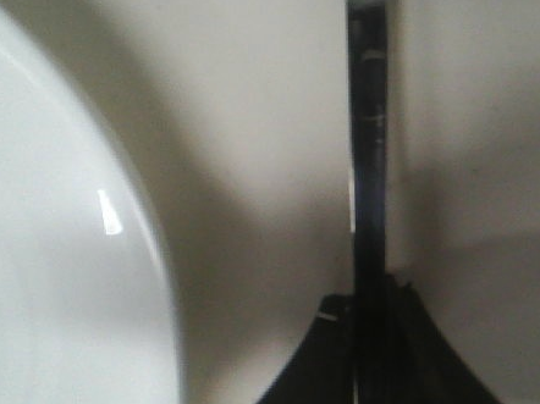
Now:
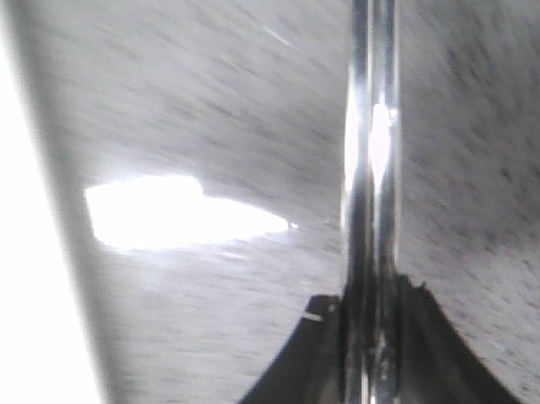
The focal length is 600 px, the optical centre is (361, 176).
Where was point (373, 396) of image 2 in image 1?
moved
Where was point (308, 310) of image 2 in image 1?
on the gripper
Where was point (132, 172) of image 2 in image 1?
out of view
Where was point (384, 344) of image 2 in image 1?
moved
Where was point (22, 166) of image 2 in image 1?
out of view
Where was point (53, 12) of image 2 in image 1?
out of view
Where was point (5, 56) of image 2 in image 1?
out of view
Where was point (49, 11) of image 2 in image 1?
out of view
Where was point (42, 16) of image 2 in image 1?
out of view
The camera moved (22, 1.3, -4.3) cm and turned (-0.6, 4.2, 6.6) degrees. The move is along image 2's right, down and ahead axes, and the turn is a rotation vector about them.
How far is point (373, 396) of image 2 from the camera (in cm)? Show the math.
Same point in image 1: it moved, so can't triangulate
Depth ≈ 11.7 cm
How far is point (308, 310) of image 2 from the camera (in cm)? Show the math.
Same point in image 1: it moves with the camera, so can't triangulate
Depth ≈ 10.6 cm
